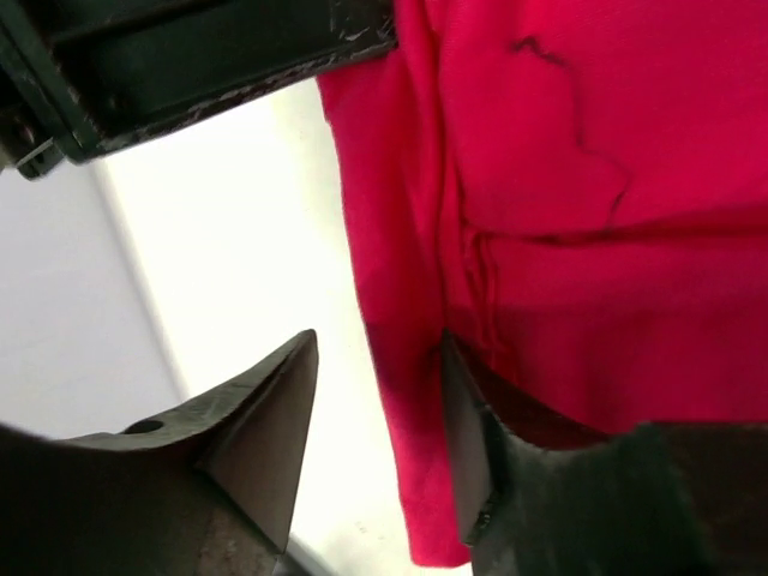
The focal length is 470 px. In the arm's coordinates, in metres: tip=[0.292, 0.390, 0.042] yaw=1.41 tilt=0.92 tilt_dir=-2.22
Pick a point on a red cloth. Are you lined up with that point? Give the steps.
Red cloth: at (556, 161)
Where the gripper would land if lowered straight down: (380, 342)
Error right in the picture ≈ 0.041 m
Error up in the picture ≈ 0.061 m
Picture right, in the arm's axes = (cos(yaw), sin(yaw)) = (cos(1.41), sin(1.41)) = (0.160, 0.987)
Picture up, in the arm's axes = (-sin(yaw), cos(yaw)) = (-0.987, 0.160)
Move = error right × picture right + error up × picture up = 0.041 × (0.160, 0.987) + 0.061 × (-0.987, 0.160) = (-0.054, 0.050) m
Goal = tip + move = (0.292, 0.390) + (-0.054, 0.050) = (0.238, 0.440) m
Distance to move = √((-0.054)² + 0.050²) = 0.074 m
Lined up (within 0.02 m)? 0.074 ≥ 0.02, so no
